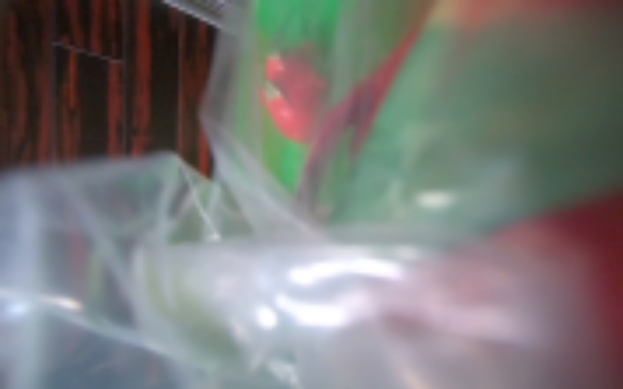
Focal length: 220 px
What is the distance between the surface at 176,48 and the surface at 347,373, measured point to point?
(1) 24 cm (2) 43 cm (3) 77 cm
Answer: (3) 77 cm
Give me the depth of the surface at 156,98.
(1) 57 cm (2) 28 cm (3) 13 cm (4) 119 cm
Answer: (1) 57 cm
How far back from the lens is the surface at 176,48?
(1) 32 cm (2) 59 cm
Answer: (2) 59 cm
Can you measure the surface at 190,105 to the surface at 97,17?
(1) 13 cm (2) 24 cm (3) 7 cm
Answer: (2) 24 cm
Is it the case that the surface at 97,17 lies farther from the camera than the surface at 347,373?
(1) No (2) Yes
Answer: (2) Yes
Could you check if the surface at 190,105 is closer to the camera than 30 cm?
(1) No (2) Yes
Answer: (1) No
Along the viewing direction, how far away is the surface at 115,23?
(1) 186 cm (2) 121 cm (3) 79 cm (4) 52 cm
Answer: (4) 52 cm
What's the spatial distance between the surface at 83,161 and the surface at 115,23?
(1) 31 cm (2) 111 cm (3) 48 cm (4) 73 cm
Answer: (1) 31 cm
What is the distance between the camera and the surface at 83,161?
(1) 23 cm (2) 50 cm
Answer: (2) 50 cm
